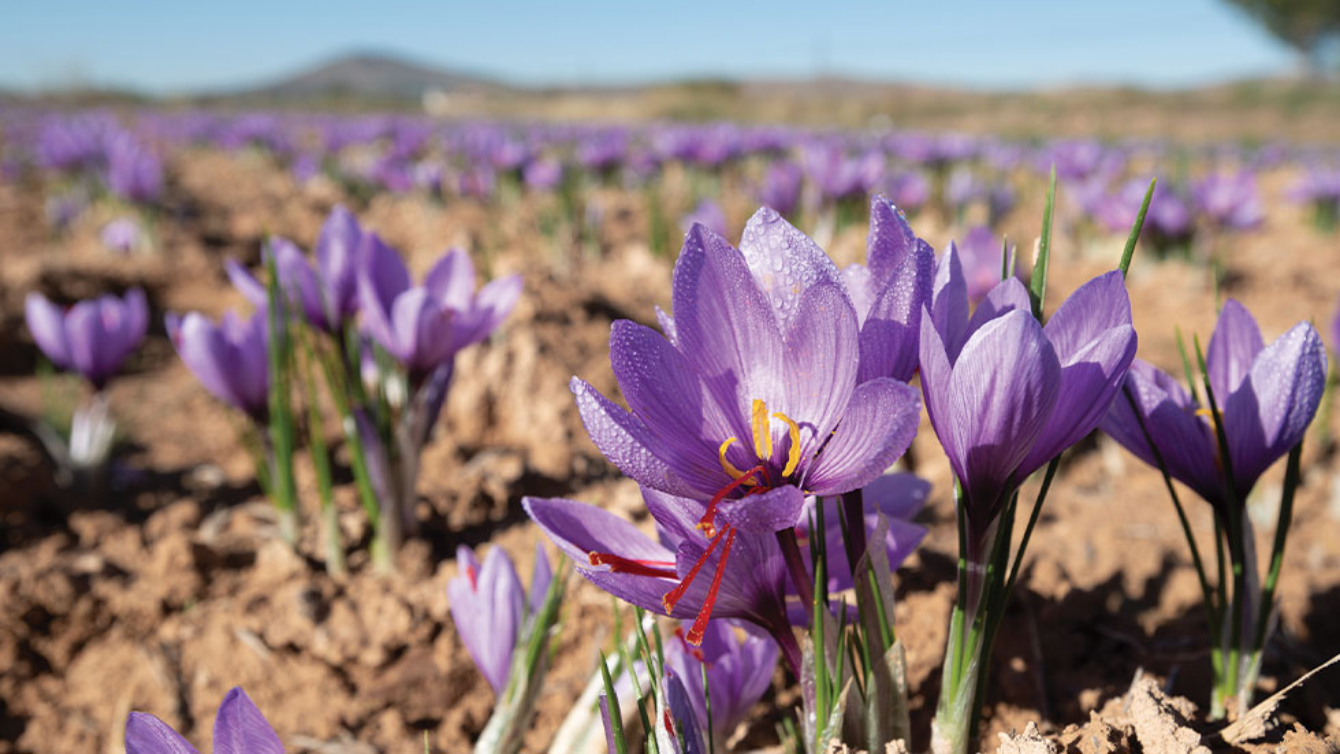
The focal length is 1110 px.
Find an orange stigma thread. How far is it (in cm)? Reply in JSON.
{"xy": [635, 565], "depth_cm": 19.8}
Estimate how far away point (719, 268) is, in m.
0.190
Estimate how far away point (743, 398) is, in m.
0.196
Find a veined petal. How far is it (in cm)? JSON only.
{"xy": [726, 326], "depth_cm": 19.4}
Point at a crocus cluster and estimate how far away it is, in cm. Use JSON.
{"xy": [1229, 464], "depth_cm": 22.2}
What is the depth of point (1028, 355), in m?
0.174
